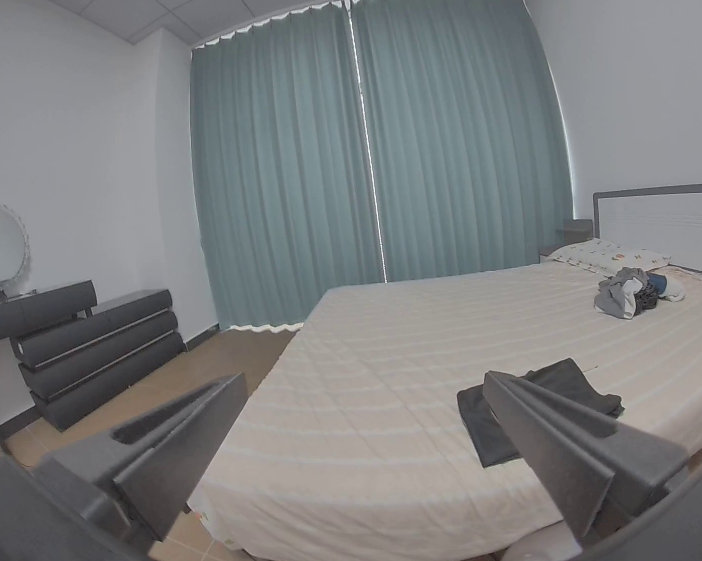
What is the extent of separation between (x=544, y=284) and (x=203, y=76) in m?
3.305

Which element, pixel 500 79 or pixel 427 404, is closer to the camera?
pixel 427 404

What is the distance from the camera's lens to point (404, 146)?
5.966 feet

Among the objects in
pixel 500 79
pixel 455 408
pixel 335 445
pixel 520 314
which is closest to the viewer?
pixel 335 445

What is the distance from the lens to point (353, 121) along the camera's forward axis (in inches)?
71.89

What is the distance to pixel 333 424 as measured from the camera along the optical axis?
53.1 centimetres

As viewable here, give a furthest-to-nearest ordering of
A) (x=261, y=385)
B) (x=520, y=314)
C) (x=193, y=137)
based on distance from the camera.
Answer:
(x=193, y=137) → (x=520, y=314) → (x=261, y=385)

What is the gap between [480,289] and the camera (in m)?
1.309

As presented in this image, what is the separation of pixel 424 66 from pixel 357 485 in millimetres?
2469

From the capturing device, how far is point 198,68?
189.0cm

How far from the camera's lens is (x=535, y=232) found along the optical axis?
1.829 m

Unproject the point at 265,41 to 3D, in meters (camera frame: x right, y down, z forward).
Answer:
(-0.832, -2.178, 1.743)

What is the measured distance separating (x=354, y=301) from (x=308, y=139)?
1392 millimetres

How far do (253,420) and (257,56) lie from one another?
2.740 meters

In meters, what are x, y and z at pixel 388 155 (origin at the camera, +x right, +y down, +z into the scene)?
(0.284, -0.964, 1.856)

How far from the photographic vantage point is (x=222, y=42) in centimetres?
179.5

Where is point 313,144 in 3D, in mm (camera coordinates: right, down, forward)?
(-315, -1096, 1917)

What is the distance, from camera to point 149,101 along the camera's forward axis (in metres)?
1.568

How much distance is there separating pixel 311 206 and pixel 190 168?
128.6 centimetres

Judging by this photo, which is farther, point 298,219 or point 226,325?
point 226,325

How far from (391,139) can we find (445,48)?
3.168 feet

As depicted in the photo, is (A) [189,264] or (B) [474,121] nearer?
(B) [474,121]

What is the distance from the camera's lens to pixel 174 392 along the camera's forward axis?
4.559ft
